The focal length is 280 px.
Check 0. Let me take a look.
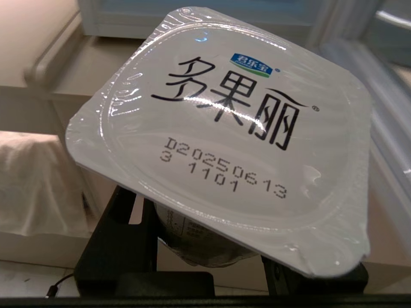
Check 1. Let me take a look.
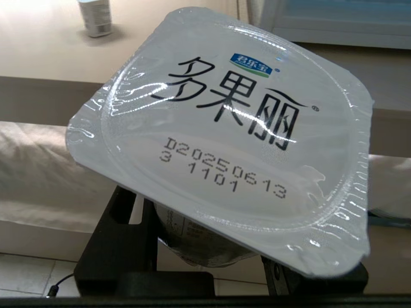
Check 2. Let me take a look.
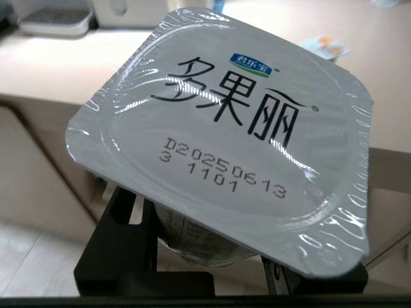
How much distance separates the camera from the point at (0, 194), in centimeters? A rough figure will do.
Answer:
95 centimeters.
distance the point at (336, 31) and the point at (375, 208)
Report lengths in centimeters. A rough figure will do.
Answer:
42 centimeters.
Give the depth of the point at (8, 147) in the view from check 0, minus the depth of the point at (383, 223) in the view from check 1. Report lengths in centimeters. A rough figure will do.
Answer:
-15 centimeters.
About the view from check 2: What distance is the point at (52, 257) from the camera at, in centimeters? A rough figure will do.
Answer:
122 centimeters.
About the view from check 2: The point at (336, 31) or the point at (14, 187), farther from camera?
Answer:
The point at (14, 187).
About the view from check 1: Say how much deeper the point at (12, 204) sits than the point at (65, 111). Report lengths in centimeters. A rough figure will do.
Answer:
34 centimeters.
